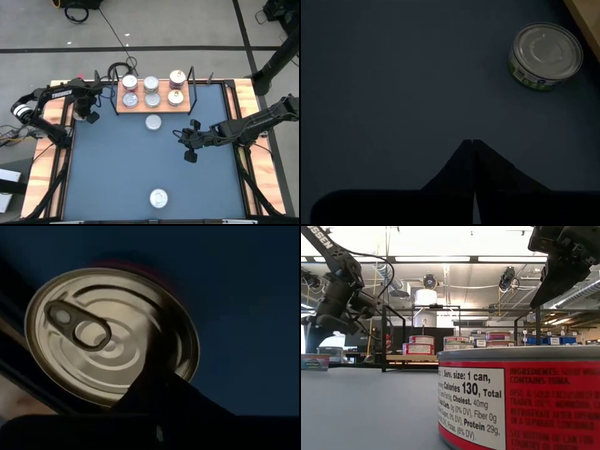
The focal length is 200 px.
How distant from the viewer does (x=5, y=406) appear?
0.219 meters

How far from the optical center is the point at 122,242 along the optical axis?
10.3 centimetres

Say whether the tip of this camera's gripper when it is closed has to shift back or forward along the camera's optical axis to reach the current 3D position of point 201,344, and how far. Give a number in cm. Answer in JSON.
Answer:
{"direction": "forward", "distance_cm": 2.8}

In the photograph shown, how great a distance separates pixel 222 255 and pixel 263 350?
0.070 m

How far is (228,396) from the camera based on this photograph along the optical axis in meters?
0.166

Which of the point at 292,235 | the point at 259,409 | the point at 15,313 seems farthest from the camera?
the point at 259,409

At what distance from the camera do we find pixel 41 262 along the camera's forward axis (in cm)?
11.2

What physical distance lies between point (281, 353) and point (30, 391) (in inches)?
8.08

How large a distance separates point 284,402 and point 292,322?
3.10 inches

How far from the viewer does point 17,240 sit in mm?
106

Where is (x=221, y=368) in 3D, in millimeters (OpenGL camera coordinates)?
(51, -22, -148)

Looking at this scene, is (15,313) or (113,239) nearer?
(113,239)

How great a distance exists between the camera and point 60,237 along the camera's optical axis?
104mm

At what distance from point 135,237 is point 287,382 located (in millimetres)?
144

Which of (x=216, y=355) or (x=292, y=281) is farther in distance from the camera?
(x=216, y=355)

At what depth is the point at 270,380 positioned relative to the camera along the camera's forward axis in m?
0.150

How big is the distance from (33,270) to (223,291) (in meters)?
0.110

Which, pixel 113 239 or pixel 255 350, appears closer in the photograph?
pixel 113 239

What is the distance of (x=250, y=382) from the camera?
0.503 ft

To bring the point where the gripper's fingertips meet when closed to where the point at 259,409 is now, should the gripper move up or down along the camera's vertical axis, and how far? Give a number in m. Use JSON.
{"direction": "down", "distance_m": 0.040}

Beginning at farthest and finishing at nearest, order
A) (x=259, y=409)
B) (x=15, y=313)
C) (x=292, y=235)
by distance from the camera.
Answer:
1. (x=259, y=409)
2. (x=15, y=313)
3. (x=292, y=235)

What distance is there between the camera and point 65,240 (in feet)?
0.342

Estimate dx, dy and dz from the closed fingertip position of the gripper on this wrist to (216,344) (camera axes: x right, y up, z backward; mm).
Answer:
(39, 16, -25)

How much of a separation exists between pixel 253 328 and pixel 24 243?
0.140 meters

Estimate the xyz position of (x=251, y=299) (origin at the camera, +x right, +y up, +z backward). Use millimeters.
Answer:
(57, 21, -115)

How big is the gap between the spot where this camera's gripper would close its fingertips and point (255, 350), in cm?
7.0

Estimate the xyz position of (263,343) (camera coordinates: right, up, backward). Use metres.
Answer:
(0.072, -0.003, -0.131)
